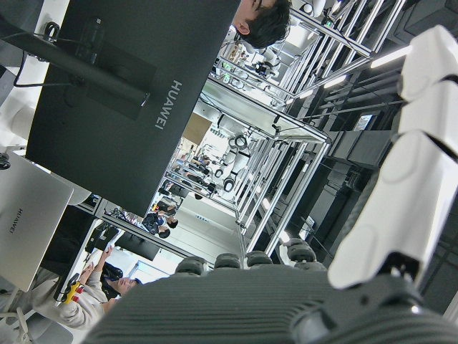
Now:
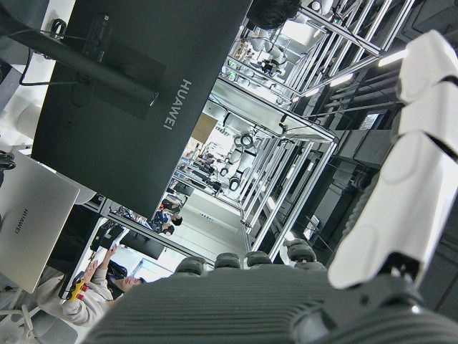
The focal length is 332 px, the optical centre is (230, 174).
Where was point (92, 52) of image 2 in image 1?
[85, 54]
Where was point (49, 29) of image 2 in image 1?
[43, 31]
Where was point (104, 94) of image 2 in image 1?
[96, 95]
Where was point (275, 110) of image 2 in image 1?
[268, 111]
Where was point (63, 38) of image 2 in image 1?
[56, 41]
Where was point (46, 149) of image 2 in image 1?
[41, 149]
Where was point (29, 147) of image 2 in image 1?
[24, 148]
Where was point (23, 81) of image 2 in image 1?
[18, 82]
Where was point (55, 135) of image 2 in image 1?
[49, 136]
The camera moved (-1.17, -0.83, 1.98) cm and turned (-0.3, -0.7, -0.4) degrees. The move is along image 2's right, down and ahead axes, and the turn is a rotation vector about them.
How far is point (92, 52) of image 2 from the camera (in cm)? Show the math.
Same point in image 1: (85, 54)
Lens distortion: small
Corrected for the turn = (85, 54) rotated by (0.3, 0.7, 0.4) degrees = (90, 52)
Disparity in x = 90 − 92 = -2 px, too small to triangulate
Estimated depth ≈ 67.4 cm
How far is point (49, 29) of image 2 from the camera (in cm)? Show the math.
Same point in image 1: (43, 31)
Lens distortion: small
Corrected for the turn = (43, 31) rotated by (0.3, 0.7, 0.4) degrees = (49, 29)
Disparity in x = 49 − 49 = 0 px, too small to triangulate
Estimated depth ≈ 78.0 cm
